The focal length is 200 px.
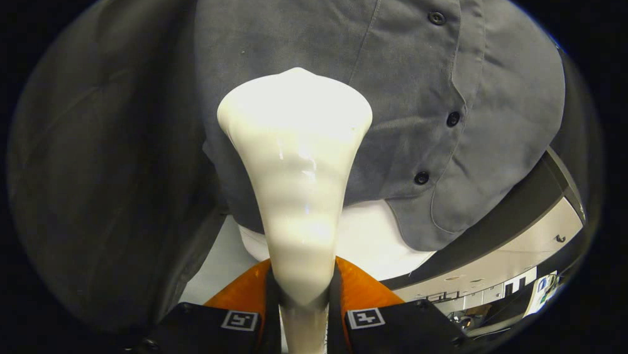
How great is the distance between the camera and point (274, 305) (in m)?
0.081

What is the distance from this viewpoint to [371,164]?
19.1 centimetres

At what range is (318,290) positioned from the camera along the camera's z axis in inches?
4.02

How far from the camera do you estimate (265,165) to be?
0.116 meters

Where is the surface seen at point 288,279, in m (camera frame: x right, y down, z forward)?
(-0.014, 0.070, 0.104)

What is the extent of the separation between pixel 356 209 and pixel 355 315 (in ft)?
0.602

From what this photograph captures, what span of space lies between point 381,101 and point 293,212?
131mm

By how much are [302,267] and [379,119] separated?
0.485ft

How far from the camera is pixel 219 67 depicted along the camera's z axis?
0.148 meters

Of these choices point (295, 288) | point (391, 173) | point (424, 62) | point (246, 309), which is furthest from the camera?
point (391, 173)

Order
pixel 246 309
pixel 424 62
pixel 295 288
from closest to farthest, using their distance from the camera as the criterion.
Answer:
pixel 246 309 < pixel 295 288 < pixel 424 62

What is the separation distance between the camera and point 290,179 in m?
0.114

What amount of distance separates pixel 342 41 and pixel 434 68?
91mm

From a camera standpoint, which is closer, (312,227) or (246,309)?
(246,309)

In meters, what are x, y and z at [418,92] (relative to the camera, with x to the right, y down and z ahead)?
(0.099, -0.089, 0.155)

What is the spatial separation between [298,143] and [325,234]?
0.063 m

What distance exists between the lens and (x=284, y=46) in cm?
14.1

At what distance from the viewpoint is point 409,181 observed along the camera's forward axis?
20.7 cm

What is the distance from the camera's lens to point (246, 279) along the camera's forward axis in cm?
10.3

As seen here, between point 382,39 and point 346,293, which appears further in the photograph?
point 382,39

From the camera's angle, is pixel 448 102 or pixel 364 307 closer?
pixel 364 307

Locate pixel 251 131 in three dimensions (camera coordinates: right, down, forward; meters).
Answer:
(-0.038, -0.032, 0.116)

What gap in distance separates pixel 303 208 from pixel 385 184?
12.8cm
